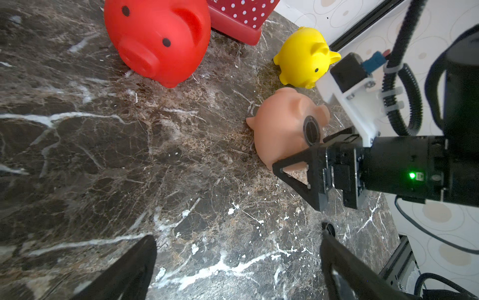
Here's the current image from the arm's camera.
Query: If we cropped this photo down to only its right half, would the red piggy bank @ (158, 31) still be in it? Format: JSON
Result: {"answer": "no"}
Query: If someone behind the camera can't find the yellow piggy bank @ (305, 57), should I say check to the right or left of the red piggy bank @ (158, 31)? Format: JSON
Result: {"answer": "right"}
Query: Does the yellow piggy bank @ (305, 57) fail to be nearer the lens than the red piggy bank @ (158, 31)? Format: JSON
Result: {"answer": "yes"}
